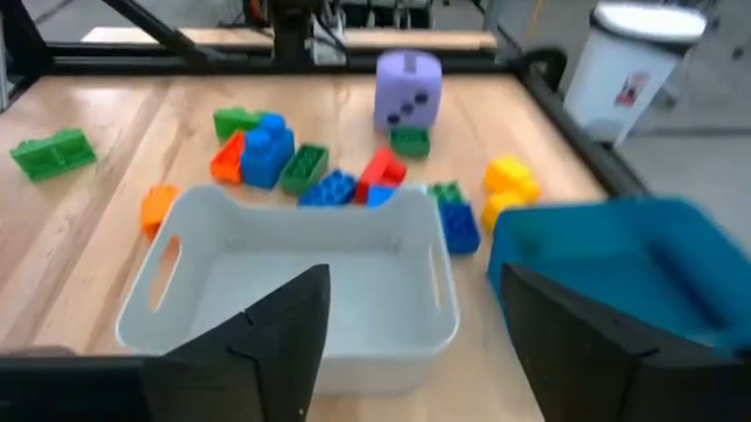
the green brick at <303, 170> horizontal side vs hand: left
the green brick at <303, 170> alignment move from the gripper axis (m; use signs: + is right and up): [-0.089, -0.043]
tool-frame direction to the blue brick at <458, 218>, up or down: down
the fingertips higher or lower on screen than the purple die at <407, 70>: lower
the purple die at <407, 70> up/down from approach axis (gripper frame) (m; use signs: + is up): 0.056
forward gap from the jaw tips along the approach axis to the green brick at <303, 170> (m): 0.293
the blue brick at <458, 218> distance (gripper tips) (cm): 26.4
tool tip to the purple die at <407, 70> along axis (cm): 38.4
